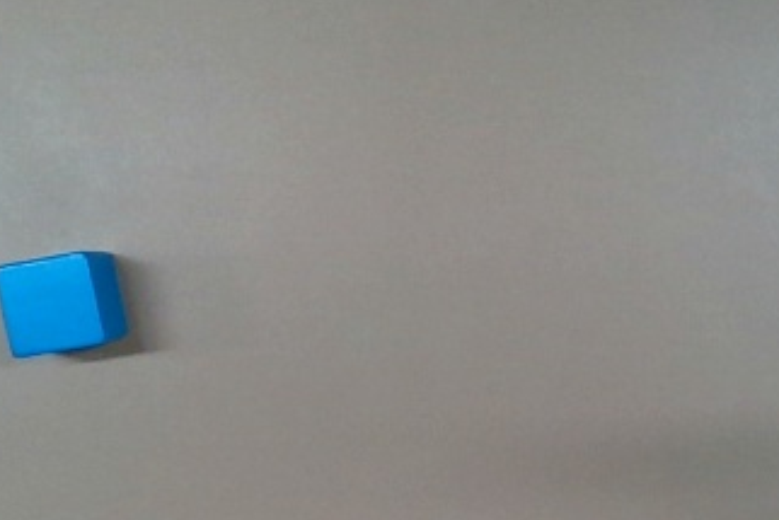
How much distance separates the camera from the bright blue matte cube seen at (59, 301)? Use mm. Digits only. 483
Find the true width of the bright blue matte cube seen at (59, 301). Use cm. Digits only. 6.1
